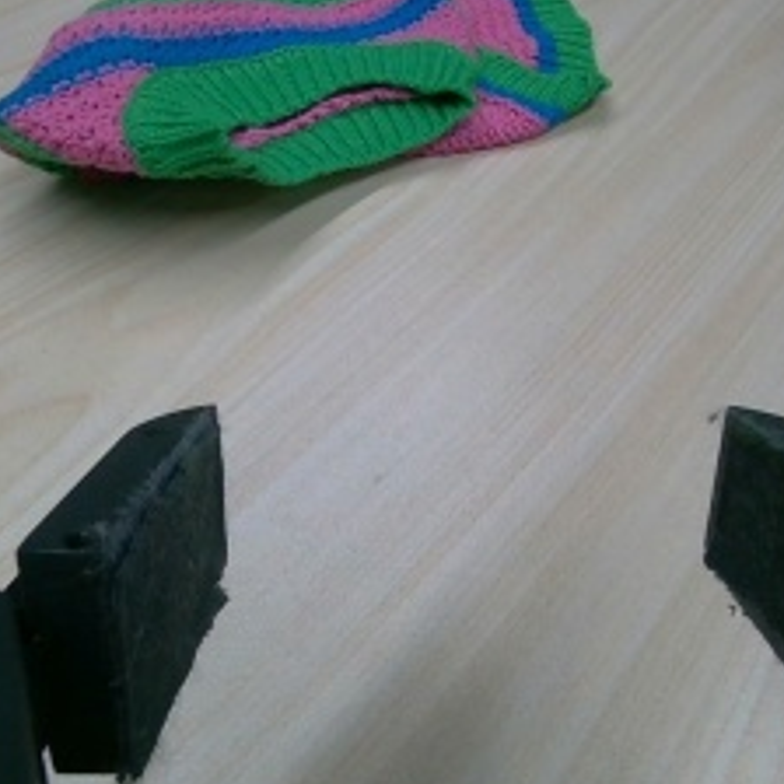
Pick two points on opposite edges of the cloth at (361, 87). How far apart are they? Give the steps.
True size ≈ 18.2 cm
Opposite edges: (15, 87), (603, 87)
Size in the image = 603 - 15 = 588 px
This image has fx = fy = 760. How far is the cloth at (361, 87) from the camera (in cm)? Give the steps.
Distance = focal length × true size / size in the image = 760 × 18.2 / 588 = 23.5 cm
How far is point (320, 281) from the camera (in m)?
0.205
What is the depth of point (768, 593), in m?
0.090
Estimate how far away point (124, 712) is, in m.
0.069
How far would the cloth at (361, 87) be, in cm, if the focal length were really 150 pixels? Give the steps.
Distance = focal length × true size / size in the image = 150 × 18.2 / 588 = 4.6 cm
